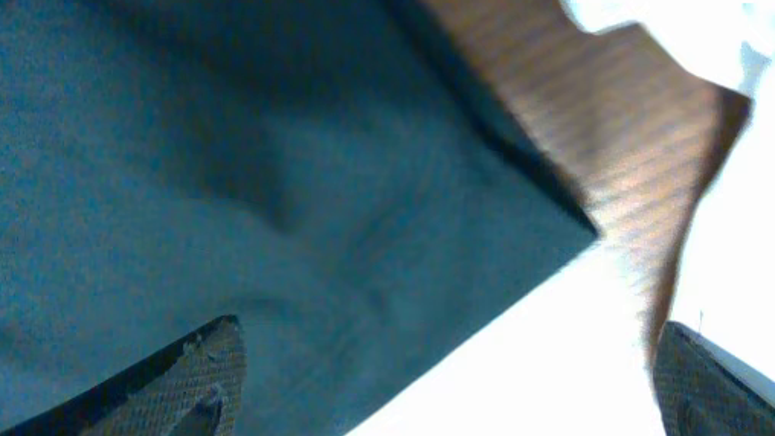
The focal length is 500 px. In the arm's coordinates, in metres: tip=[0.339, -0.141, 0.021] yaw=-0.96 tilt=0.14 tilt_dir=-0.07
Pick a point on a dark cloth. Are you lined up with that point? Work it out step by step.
Dark cloth: at (238, 157)
Going straight down, the gripper lands at: (439, 272)
Error right in the image: about -0.046 m
Error up in the image: about 0.031 m
Image right, in the arm's axes = (cos(yaw), sin(yaw)) = (cos(-0.96), sin(-0.96)) = (0.574, -0.819)
Image up, in the arm's axes = (-sin(yaw), cos(yaw)) = (0.819, 0.574)
Move = error right * image right + error up * image up = -0.046 * (0.574, -0.819) + 0.031 * (0.819, 0.574) = (-0.001, 0.055) m
Goal = tip + move = (0.339, -0.141) + (-0.001, 0.055) = (0.338, -0.086) m
Length of the move = sqrt((-0.001)^2 + 0.055^2) = 0.055 m
Lined up (within 0.02 m)? 0.055 >= 0.02, so no
